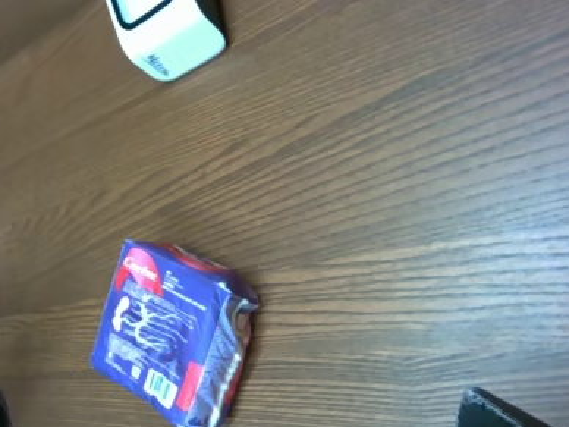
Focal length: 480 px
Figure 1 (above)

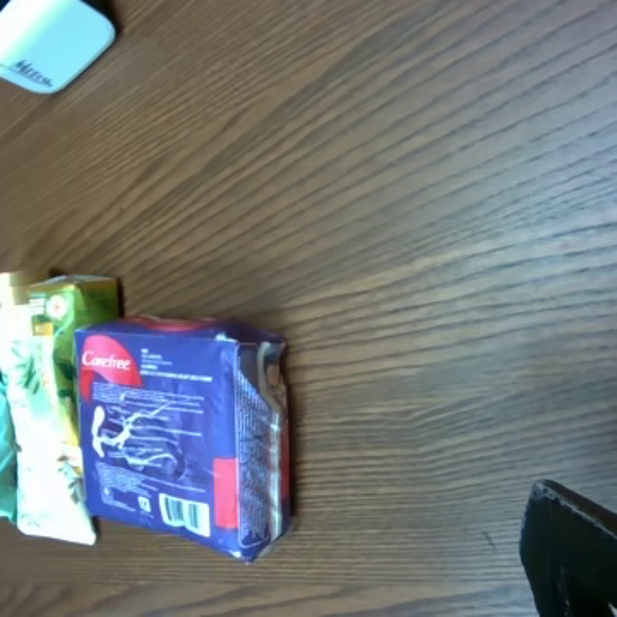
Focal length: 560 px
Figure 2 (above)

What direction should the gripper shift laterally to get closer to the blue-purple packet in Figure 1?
left
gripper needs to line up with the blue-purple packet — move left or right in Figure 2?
left
